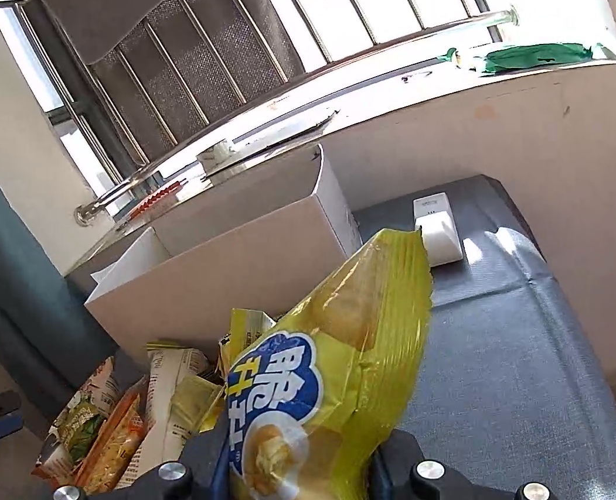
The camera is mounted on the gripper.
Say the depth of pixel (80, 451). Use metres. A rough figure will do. 0.24 metres.
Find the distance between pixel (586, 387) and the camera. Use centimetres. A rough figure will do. 15 centimetres.
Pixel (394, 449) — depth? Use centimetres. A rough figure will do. 8 centimetres.
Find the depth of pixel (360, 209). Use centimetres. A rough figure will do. 53 centimetres.
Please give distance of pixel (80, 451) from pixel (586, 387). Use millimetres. 397 millimetres.
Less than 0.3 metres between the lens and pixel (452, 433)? Yes.
